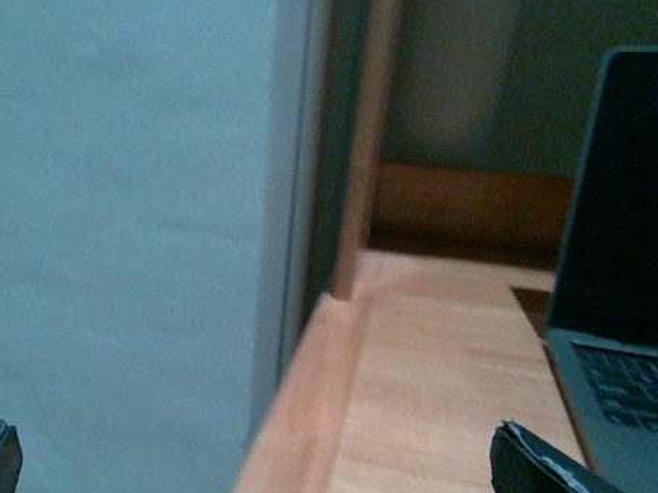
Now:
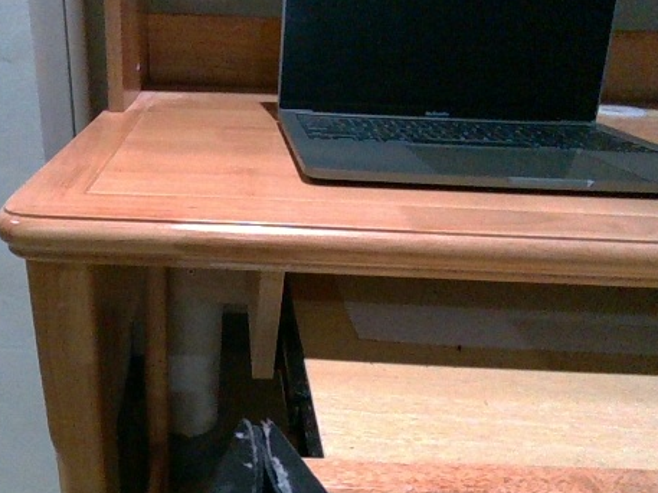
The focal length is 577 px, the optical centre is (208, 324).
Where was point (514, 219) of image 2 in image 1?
out of view
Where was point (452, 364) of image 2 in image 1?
out of view
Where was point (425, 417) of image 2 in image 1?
out of view
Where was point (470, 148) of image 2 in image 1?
out of view
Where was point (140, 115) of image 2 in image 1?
[370, 311]
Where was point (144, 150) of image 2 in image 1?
[382, 398]
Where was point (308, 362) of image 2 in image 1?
out of view
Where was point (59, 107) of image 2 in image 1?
[280, 280]
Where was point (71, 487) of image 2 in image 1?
out of view
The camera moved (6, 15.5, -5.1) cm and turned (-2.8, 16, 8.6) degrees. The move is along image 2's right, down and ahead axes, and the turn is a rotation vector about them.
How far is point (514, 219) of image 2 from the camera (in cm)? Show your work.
In image 1: out of view, so can't triangulate
Depth by eye ≈ 31.9 cm
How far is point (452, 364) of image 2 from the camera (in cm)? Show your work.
In image 1: out of view, so can't triangulate
Depth by eye ≈ 33.3 cm
